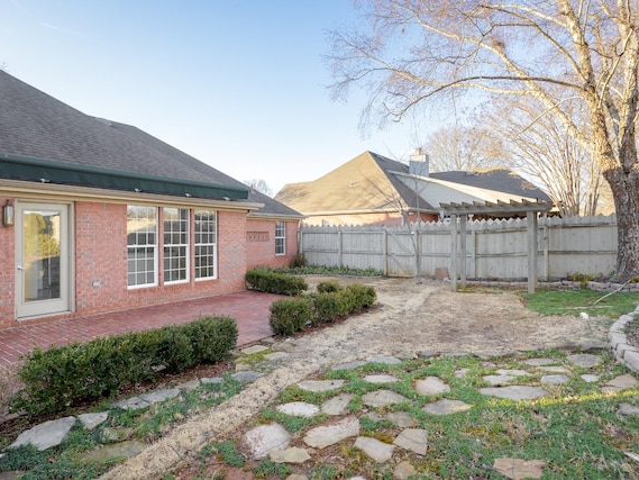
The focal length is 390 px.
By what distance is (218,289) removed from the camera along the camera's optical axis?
10998mm

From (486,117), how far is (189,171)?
42.7 ft

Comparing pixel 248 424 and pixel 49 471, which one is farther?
pixel 248 424

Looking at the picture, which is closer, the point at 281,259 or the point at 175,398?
the point at 175,398

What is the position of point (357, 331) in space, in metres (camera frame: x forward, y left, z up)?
(7.03, -0.70, -1.64)

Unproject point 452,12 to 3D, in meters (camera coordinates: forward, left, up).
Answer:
(10.02, -3.44, 5.87)

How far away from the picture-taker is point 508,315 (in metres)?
7.92

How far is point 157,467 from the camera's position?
2813 mm

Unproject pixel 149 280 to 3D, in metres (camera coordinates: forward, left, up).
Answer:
(9.45, 4.05, -0.97)

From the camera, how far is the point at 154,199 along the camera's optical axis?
9.15 m

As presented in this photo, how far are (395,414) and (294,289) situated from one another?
7.22 meters

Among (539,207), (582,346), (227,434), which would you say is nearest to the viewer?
(227,434)

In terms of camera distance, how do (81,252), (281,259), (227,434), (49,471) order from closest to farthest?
(49,471)
(227,434)
(81,252)
(281,259)

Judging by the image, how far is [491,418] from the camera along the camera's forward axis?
323 centimetres

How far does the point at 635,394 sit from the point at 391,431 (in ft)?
7.71

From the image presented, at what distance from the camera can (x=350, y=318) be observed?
316 inches

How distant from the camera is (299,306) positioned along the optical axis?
6.88 meters

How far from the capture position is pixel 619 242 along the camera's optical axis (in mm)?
10291

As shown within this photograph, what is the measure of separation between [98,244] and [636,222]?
13098 mm

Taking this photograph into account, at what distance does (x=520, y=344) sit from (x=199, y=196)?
7858 mm

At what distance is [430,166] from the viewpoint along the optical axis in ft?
103

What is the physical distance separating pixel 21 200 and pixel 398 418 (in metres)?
7.66
